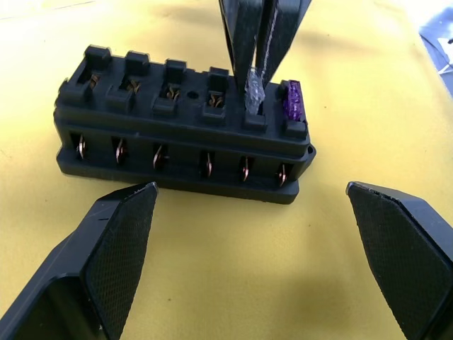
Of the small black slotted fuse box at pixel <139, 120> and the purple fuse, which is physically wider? The small black slotted fuse box
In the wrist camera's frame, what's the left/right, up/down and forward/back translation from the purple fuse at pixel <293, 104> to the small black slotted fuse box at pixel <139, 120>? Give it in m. 0.05 m to the left, 0.01 m down, 0.01 m back
